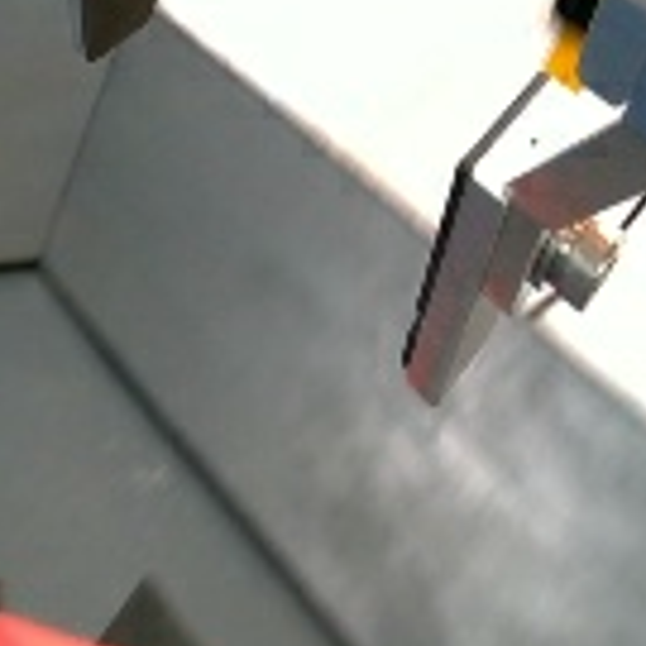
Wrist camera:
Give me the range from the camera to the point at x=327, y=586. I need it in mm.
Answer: 451 mm
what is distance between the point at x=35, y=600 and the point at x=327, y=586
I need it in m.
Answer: 0.174 m
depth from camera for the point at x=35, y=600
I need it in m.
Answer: 0.351 m
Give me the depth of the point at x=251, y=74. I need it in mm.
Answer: 697 mm
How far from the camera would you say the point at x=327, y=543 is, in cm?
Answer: 46.1 cm
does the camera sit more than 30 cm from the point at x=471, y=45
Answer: yep
